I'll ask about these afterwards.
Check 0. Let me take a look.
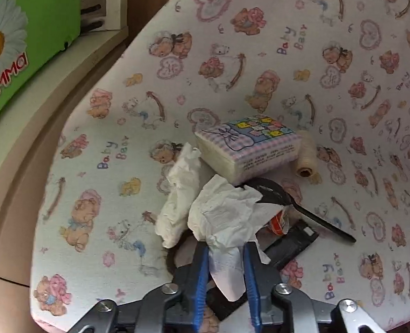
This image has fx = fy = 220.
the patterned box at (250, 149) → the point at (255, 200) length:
4.0 centimetres.
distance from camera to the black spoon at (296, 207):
16.8 centimetres.
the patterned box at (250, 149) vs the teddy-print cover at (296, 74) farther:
The teddy-print cover.
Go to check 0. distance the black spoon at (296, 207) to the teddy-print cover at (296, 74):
13.7 centimetres.
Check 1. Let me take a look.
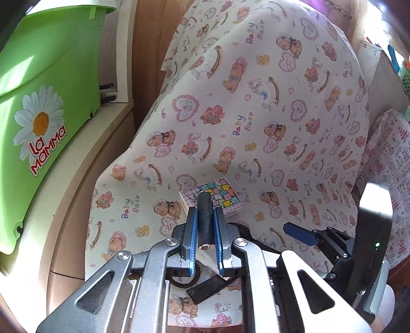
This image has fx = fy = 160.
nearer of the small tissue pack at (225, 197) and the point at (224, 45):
The point at (224, 45).
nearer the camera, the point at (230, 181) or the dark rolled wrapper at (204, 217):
The dark rolled wrapper at (204, 217).
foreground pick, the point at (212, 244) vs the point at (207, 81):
The point at (212, 244).
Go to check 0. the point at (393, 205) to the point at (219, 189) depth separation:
6.1 centimetres.
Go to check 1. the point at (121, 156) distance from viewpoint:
19.5 centimetres.
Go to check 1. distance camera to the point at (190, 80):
15.2 centimetres.
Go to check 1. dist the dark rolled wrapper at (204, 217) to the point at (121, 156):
15.0 centimetres.
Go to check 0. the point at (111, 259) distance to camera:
12.6 centimetres.
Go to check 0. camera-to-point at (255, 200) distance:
12.7 centimetres.
